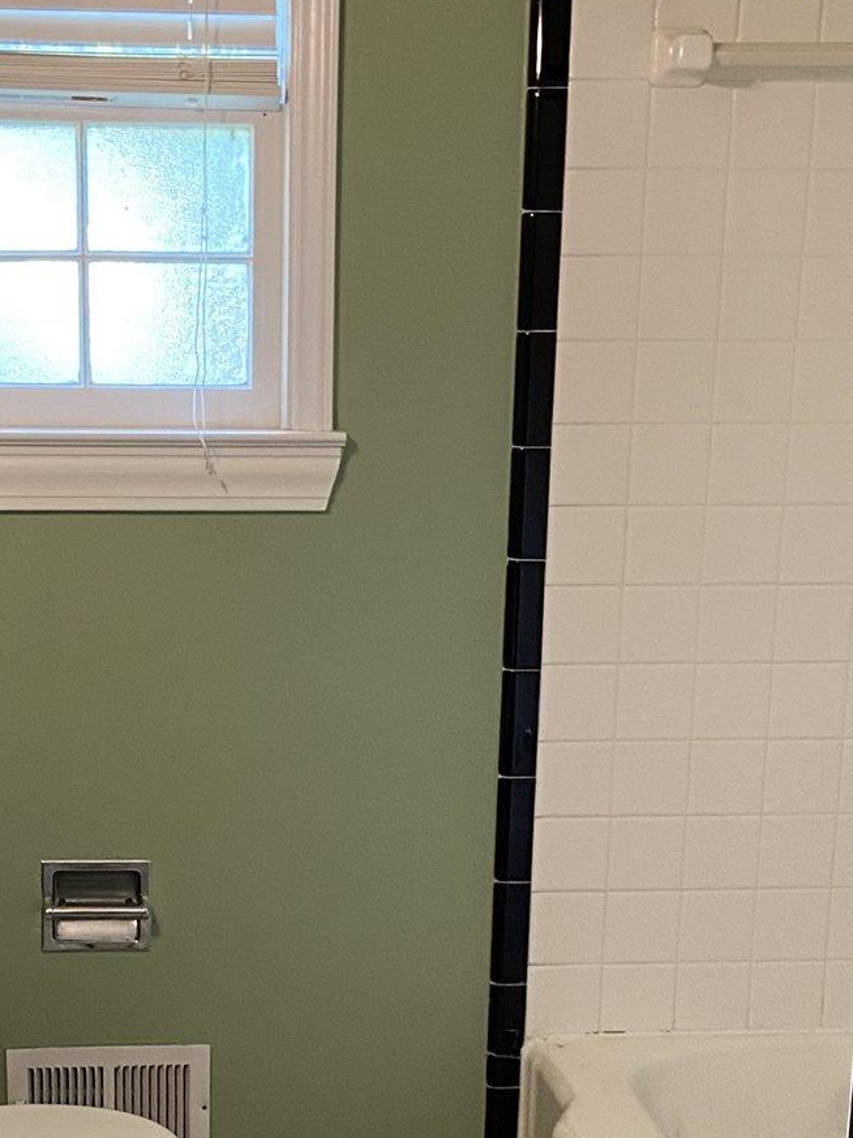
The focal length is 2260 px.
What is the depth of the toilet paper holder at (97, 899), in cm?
319.4
